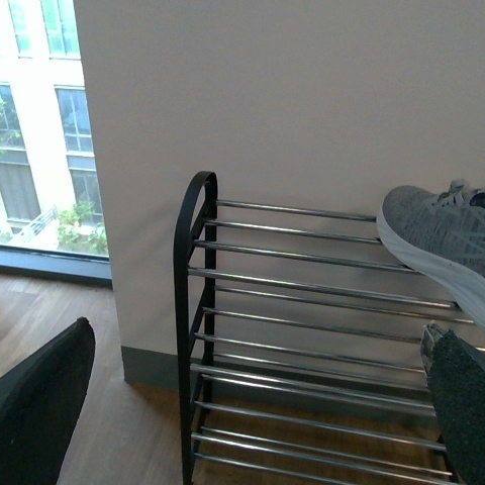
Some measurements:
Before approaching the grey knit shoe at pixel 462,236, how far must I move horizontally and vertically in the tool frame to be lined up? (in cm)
Right 22.3 centimeters / down 11.1 centimeters
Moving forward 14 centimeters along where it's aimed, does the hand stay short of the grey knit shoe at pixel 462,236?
Yep
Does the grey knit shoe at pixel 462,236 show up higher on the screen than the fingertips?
Yep
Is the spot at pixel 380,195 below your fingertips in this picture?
Nope
